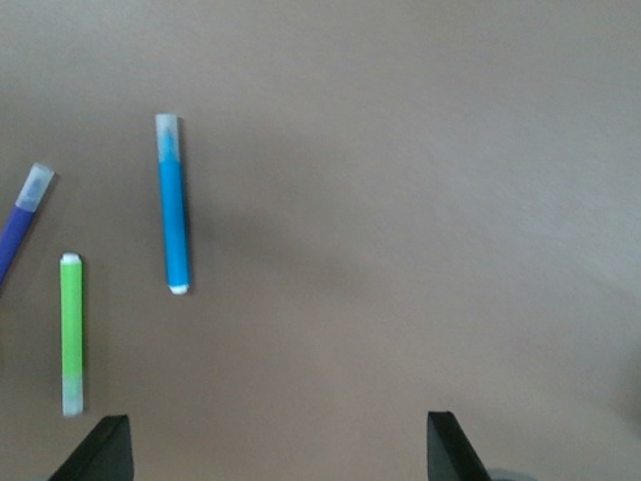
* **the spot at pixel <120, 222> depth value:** 0.385 metres.
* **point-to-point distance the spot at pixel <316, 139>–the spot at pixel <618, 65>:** 0.205 metres.
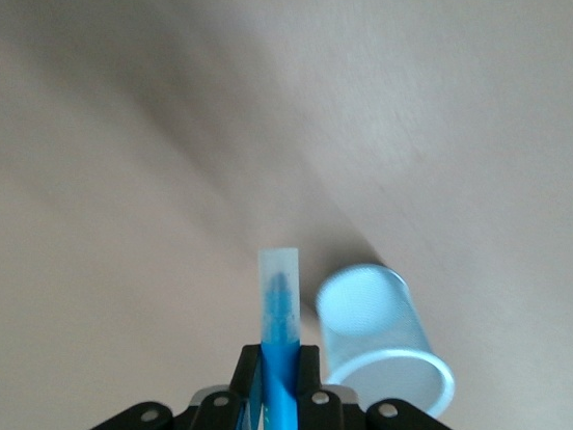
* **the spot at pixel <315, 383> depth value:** 0.127 metres.
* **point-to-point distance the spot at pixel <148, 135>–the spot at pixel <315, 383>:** 0.205 metres.
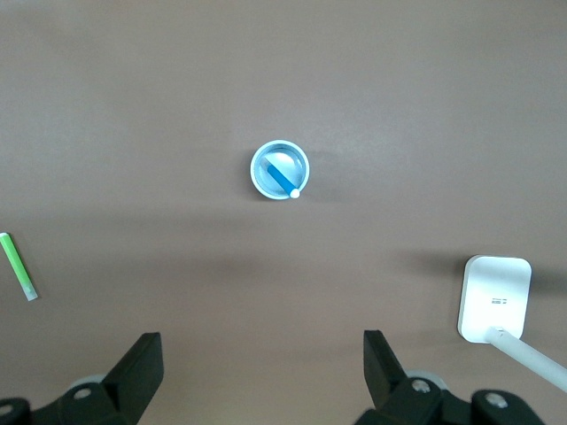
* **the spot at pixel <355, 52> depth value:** 0.595 metres.
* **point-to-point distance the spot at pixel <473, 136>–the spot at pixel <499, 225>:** 0.173 metres.
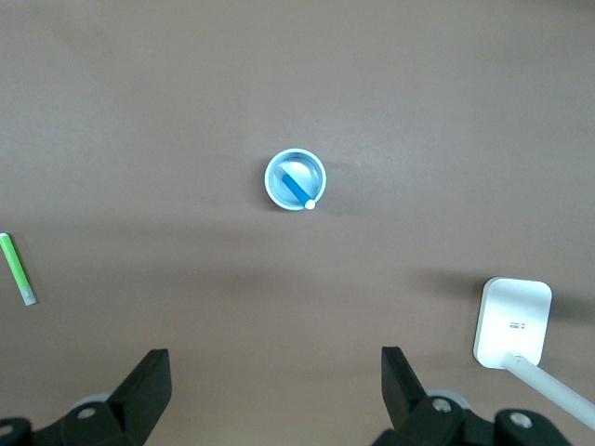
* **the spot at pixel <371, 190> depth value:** 0.627 metres.
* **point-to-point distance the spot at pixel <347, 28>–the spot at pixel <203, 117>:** 0.284 metres.
